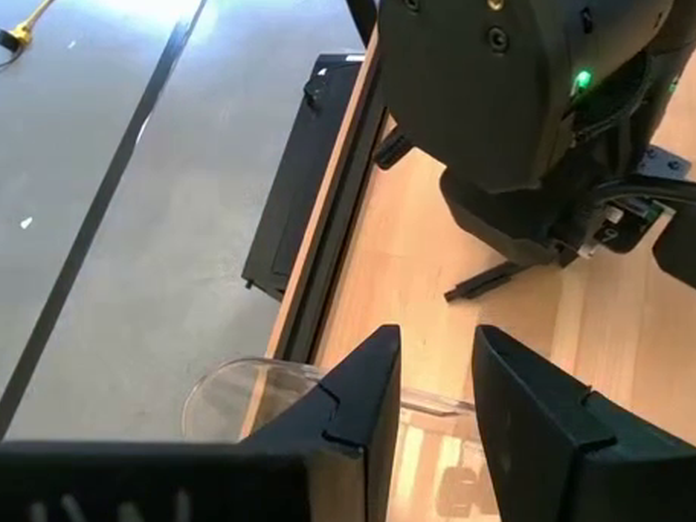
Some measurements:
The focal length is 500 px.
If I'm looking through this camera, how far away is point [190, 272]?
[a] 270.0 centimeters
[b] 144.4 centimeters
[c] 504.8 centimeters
b
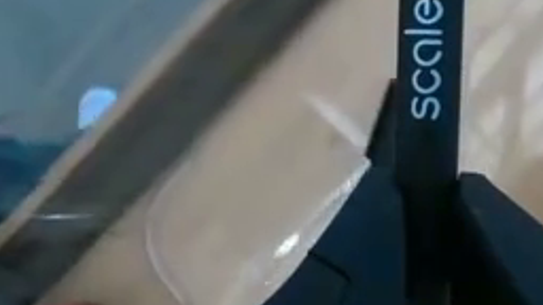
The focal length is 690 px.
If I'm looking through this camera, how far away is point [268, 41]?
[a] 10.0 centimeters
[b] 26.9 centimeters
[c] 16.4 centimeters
b
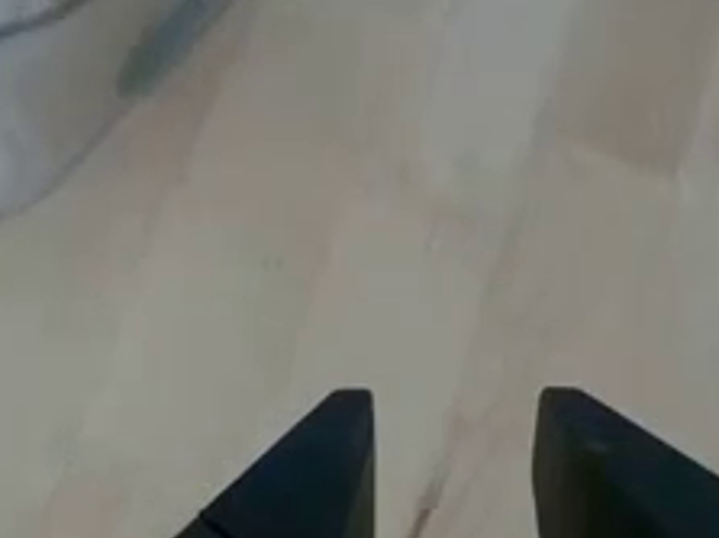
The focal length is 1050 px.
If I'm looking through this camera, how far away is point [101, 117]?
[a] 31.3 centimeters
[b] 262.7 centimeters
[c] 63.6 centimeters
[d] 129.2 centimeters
a
